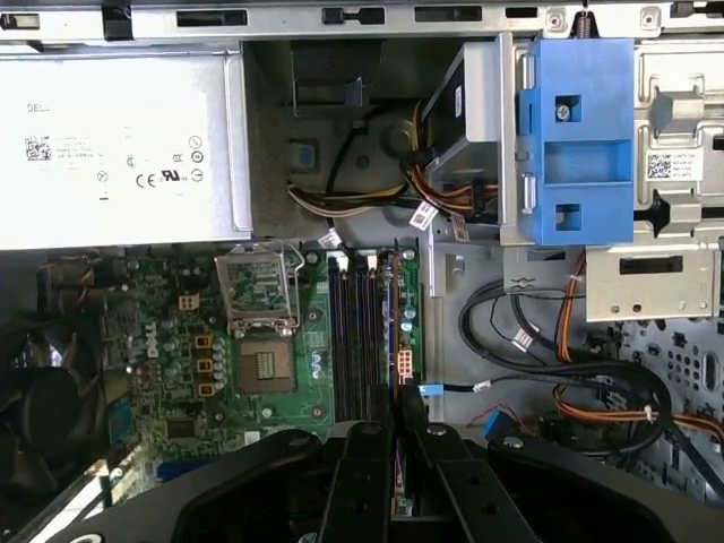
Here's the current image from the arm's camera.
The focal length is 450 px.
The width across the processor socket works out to 4.1 cm.
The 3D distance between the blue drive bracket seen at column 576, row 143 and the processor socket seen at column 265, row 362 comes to 25.3 cm.
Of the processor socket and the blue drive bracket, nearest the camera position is the blue drive bracket.
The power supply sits 18.3 cm from the camera.
